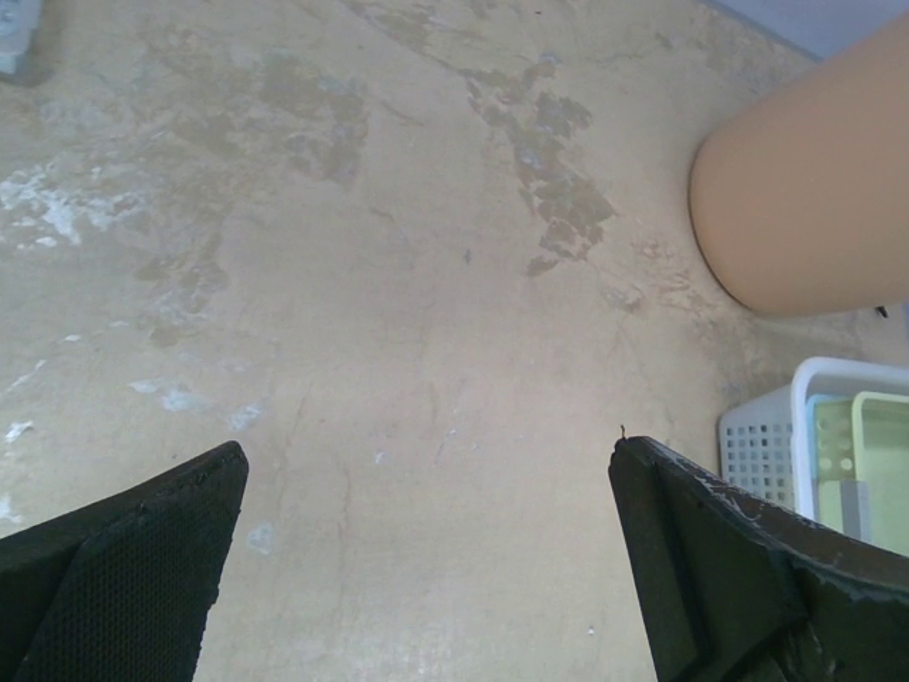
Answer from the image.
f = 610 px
The bucket located at (877, 188): nearer than 90 cm to the end effector's fingertips?
A: Yes
B: No
=> A
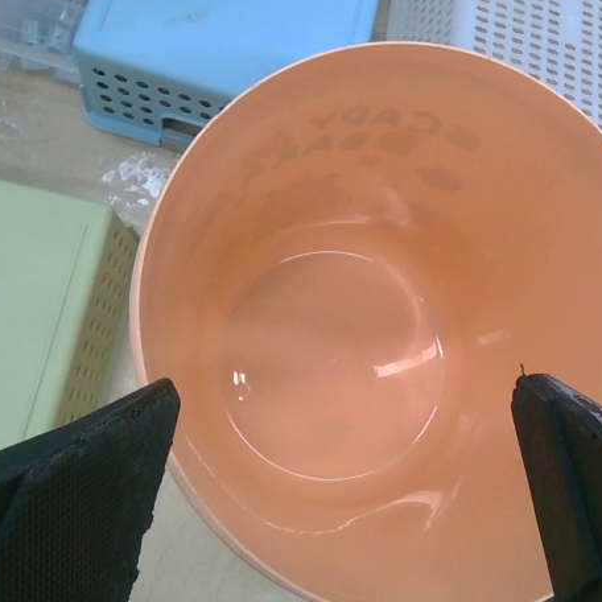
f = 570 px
The bucket located at (405, 244): nearer than 73 cm to the end effector's fingertips?
A: Yes
B: No
=> A
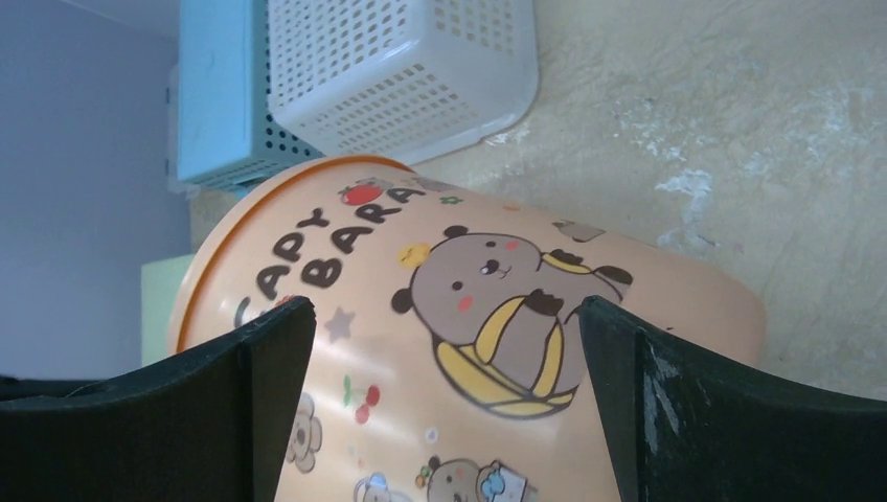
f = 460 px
The bucket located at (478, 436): nearer than 3 cm to the end effector's fingertips?
A: Yes
B: No
=> B
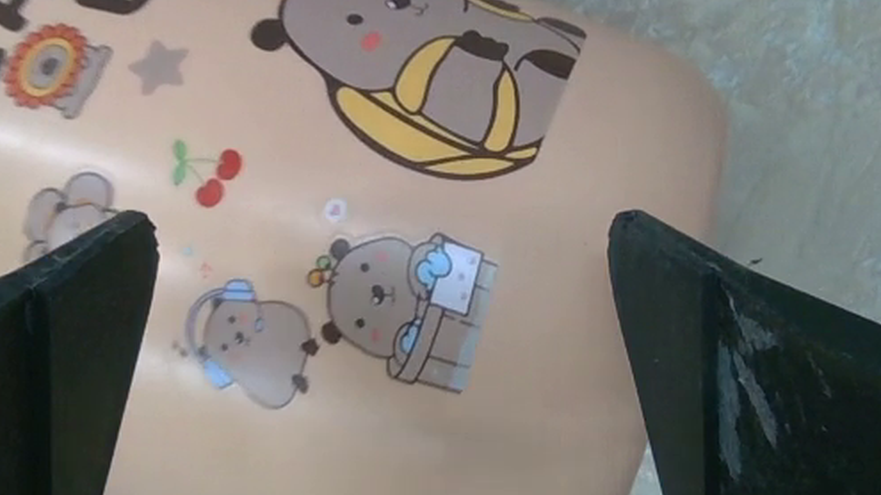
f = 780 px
The bucket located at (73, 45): nearer than 24 cm to the end effector's fingertips?
A: No
B: Yes
=> B
